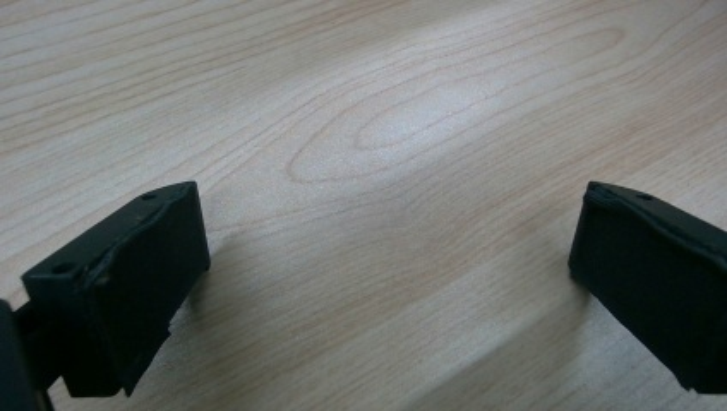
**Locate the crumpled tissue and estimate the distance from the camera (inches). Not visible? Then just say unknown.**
unknown

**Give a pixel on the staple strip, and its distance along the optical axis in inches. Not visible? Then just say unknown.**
unknown

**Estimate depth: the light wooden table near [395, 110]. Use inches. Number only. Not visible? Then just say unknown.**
5.0

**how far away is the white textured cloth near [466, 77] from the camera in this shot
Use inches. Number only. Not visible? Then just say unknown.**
unknown

